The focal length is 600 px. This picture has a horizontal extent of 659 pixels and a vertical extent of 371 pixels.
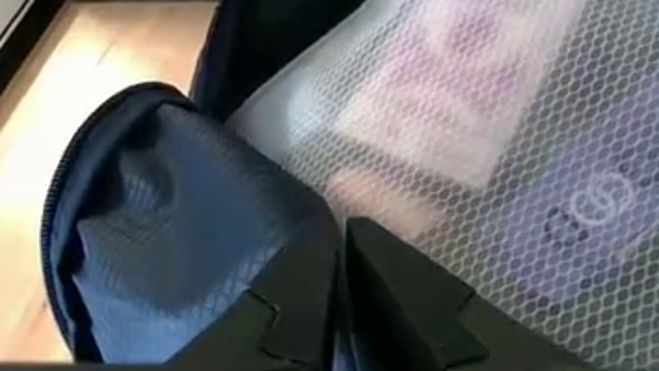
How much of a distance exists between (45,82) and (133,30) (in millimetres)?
77

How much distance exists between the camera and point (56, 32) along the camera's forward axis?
1.465 feet

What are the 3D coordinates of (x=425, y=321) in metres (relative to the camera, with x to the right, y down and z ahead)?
(0.010, 0.015, 0.069)

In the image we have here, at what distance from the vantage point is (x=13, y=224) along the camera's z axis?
356mm

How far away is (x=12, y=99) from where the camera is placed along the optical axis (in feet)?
1.392

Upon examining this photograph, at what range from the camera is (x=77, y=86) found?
401mm

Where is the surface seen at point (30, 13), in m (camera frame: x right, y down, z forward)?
(-0.234, -0.133, 0.445)

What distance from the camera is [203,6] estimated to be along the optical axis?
0.390m

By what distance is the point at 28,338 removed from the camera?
0.307 meters

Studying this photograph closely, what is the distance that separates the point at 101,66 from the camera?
1.321ft

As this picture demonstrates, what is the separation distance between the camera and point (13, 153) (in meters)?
0.391

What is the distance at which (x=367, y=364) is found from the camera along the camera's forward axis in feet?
0.286

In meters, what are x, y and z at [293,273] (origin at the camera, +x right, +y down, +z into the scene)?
(-0.005, 0.011, 0.081)
